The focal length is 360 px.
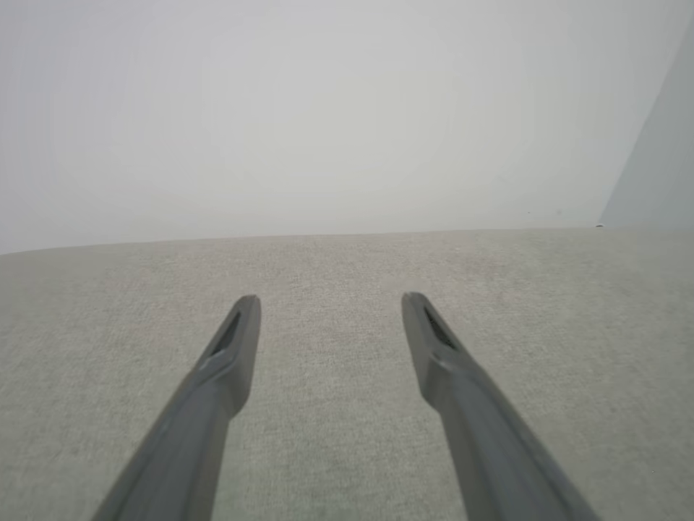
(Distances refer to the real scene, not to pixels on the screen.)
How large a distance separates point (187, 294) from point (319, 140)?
0.308 metres

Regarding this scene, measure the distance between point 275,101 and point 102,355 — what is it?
1.212 ft

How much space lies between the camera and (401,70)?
0.489 metres

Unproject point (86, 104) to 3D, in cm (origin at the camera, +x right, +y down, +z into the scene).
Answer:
(-32.2, -19.3, 42.0)

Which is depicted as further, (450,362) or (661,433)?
(661,433)

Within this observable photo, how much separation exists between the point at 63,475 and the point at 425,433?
7.53 inches

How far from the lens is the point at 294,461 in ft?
0.621

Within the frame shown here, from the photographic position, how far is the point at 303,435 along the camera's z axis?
201 mm

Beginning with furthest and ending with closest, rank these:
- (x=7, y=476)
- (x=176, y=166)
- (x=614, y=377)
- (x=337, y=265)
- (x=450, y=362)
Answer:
1. (x=176, y=166)
2. (x=337, y=265)
3. (x=614, y=377)
4. (x=7, y=476)
5. (x=450, y=362)

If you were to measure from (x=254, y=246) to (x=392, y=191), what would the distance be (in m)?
0.280

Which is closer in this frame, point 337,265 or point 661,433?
point 661,433

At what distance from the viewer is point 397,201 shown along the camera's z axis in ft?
1.964

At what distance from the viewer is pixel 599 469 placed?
19.5cm

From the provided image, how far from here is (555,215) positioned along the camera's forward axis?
0.701 meters

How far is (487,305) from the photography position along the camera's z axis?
307 millimetres

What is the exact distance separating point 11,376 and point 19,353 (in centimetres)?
2.3

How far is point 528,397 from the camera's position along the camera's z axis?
0.758 feet

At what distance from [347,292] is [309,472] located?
0.154 metres

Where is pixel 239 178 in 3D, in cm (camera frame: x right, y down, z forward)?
(-15.6, -12.0, 51.4)

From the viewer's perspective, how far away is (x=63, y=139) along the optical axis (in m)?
0.432

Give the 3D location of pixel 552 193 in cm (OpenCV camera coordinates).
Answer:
(37.9, -12.4, 67.0)

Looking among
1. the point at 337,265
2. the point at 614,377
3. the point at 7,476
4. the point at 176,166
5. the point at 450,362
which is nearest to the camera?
the point at 450,362
